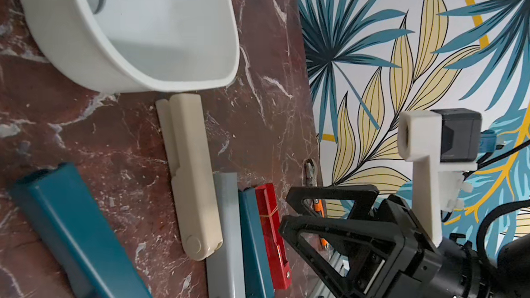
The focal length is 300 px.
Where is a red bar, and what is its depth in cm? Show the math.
Pixel: (267, 199)
Opposite edges: (264, 184), (283, 289)
Apparent span = √((283 - 264)² + (289 - 184)²) = 107 px
Physical span ≈ 14.5 cm
Depth = focal length · physical span / apparent span = 300 · 14.5 / 107 = 40.7 cm
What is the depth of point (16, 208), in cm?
17.4
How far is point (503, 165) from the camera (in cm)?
65.2
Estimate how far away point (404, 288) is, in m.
0.202
